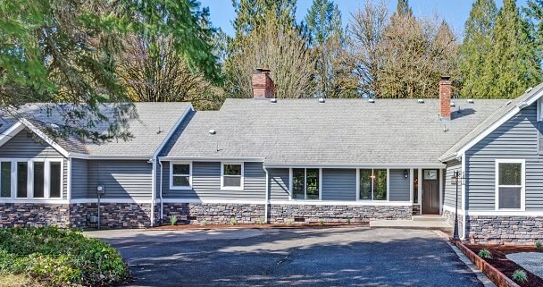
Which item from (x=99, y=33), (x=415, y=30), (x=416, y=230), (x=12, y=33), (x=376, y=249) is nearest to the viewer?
(x=12, y=33)

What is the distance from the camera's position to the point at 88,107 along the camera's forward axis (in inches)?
443

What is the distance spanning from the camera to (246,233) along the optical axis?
14.9m

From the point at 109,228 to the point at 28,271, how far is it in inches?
422

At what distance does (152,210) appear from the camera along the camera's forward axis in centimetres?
1765

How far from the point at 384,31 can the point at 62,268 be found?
26216 mm

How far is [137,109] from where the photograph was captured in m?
20.9

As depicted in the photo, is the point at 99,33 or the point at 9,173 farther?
the point at 9,173

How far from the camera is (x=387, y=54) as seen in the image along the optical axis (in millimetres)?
29007

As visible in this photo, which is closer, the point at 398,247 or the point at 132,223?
the point at 398,247

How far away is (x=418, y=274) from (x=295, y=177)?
9.43 meters

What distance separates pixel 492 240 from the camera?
42.6 feet

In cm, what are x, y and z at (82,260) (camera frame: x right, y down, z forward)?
(-309, 193, 775)

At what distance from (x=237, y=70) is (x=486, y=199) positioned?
21.1 m

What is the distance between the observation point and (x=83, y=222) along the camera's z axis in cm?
1740

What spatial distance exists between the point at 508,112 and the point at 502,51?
18664mm

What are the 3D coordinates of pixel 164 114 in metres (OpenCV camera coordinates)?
(-4.58, -1.22, 20.38)

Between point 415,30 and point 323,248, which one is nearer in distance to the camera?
point 323,248

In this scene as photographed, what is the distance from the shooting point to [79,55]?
10.2 m

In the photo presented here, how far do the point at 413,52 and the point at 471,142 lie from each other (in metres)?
16.9

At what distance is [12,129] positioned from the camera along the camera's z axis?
16.8 meters

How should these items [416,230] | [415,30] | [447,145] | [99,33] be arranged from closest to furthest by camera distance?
[99,33] < [416,230] < [447,145] < [415,30]

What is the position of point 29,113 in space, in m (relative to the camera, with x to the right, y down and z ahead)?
(-9.58, -1.18, 19.19)
